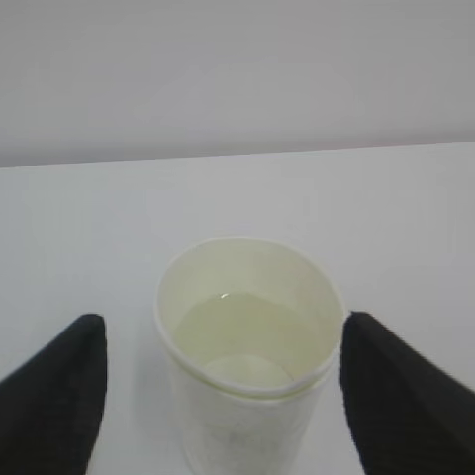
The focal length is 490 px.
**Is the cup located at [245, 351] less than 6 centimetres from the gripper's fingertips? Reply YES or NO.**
NO

